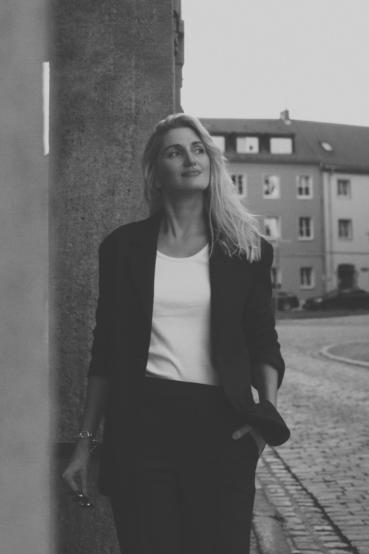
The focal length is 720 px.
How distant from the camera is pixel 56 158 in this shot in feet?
10.4

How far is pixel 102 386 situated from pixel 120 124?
148cm

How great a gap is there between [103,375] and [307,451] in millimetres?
5543

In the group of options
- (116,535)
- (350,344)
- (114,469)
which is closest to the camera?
(114,469)

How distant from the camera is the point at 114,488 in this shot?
1919 mm

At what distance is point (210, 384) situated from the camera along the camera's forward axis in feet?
6.35

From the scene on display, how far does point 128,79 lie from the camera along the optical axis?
3.18 m

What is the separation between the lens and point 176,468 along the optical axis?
1903mm

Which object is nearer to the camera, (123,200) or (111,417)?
(111,417)

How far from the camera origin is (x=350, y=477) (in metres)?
6.09

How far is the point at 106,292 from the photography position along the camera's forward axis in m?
2.07

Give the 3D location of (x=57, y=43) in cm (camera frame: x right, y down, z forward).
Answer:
(-57, -104, 323)

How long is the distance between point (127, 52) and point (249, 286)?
5.24ft

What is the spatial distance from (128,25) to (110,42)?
12 centimetres

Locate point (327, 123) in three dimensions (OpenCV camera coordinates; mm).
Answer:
(10796, -11604, 54531)

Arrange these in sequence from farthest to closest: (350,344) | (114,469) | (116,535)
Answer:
(350,344) > (116,535) > (114,469)

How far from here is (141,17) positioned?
3209 mm

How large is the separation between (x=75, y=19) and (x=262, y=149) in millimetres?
47033

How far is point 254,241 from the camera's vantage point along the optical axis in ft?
6.88

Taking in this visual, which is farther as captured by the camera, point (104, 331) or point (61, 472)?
point (61, 472)

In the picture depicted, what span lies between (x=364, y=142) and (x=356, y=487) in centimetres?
5089

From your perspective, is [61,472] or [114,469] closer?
[114,469]

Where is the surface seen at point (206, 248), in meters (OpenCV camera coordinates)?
(0.06, -0.08, 2.09)
